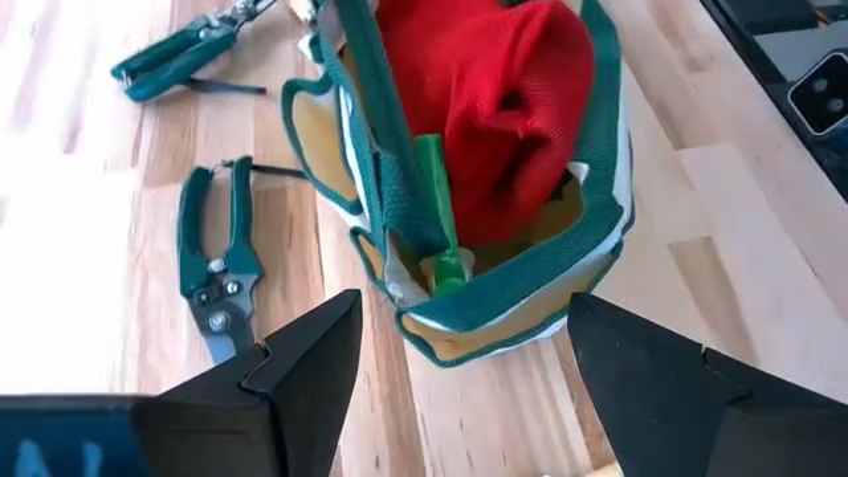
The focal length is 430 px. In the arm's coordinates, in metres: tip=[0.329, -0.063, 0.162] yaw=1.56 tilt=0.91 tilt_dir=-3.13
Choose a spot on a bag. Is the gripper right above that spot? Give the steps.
Bag: at (505, 310)
Where the gripper would land: (453, 423)
Offset right in the picture ~ 0.014 m
Offset up in the picture ~ 0.013 m
Picture right, in the arm's axes = (cos(yaw), sin(yaw)) = (cos(1.56), sin(1.56)) = (0.011, 1.000)
Picture up, in the arm's axes = (-sin(yaw), cos(yaw)) = (-1.000, 0.011)
Move = offset right * picture right + offset up * picture up = 0.014 * (0.011, 1.000) + 0.013 * (-1.000, 0.011) = (-0.013, 0.014) m
Target = tip + move = (0.329, -0.063) + (-0.013, 0.014) = (0.316, -0.049) m
Distance to move = sqrt((-0.013)**2 + 0.014**2) = 0.019 m
Lined up (within 0.02 m)? 0.019 < 0.02, so yes
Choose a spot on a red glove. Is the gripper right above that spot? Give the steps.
Red glove: at (493, 64)
Where the gripper would land: (453, 423)
Offset right in the picture ~ 0.012 m
Offset up in the picture ~ 0.086 m
Picture right, in the arm's axes = (cos(yaw), sin(yaw)) = (cos(1.56), sin(1.56)) = (0.011, 1.000)
Picture up, in the arm's axes = (-sin(yaw), cos(yaw)) = (-1.000, 0.011)
Move = offset right * picture right + offset up * picture up = 0.012 * (0.011, 1.000) + 0.086 * (-1.000, 0.011) = (-0.086, 0.013) m
Target = tip + move = (0.329, -0.063) + (-0.086, 0.013) = (0.243, -0.050) m
Distance to move = sqrt((-0.086)**2 + 0.013**2) = 0.087 m
Lined up (within 0.02 m)? 0.087 >= 0.02, so no
